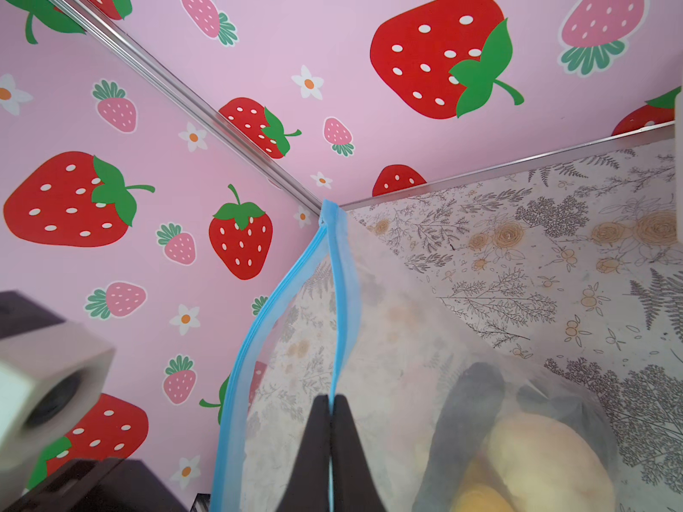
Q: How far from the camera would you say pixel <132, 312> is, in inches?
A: 22.7
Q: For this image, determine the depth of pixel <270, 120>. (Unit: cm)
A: 63.4
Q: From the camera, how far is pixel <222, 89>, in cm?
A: 60.3
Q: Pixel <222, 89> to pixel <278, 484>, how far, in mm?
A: 729
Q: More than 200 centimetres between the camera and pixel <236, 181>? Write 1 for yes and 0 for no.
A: 0
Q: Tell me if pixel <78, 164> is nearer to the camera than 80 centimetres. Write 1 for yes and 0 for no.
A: 1
